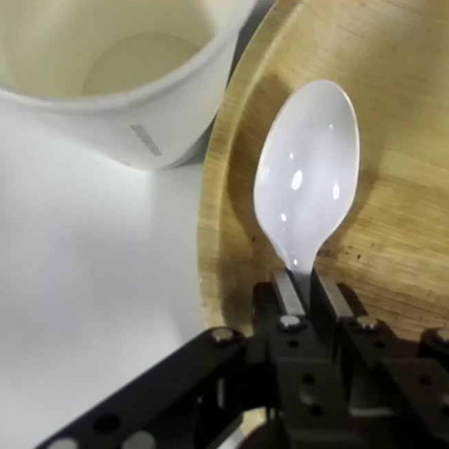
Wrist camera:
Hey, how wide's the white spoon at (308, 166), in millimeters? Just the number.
34
